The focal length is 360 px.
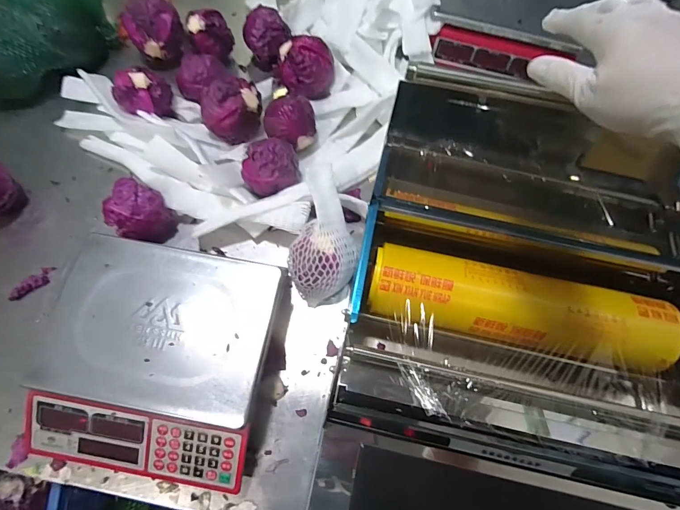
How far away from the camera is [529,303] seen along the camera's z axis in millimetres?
490

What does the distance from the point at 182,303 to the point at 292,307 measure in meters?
0.18

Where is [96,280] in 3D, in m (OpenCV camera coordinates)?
(-0.341, 0.037, 0.488)

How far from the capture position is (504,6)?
74.0 cm

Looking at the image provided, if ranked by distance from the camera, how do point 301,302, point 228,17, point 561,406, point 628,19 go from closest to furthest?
1. point 628,19
2. point 561,406
3. point 301,302
4. point 228,17

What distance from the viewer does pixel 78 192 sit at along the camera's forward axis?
64.7 cm

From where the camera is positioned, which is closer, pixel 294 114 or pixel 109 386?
pixel 109 386

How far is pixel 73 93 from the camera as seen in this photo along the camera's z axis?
26.43 inches

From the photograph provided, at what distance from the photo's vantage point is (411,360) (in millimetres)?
415

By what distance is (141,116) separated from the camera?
2.115 ft

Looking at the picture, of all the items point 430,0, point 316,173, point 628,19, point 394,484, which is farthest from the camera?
point 430,0

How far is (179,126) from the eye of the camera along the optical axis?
26.24 inches

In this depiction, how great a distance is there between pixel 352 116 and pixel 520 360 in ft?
1.75

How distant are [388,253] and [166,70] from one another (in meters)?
0.64

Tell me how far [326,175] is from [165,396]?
0.39 meters

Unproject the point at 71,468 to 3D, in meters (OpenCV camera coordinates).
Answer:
(-0.382, 0.305, 0.483)

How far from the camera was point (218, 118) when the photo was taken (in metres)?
0.63

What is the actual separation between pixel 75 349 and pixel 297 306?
0.33 m

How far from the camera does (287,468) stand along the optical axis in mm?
504

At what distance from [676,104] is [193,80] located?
69.7 cm

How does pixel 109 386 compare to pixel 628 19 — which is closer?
pixel 628 19

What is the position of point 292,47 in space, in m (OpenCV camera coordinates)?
(-0.089, -0.383, 0.683)
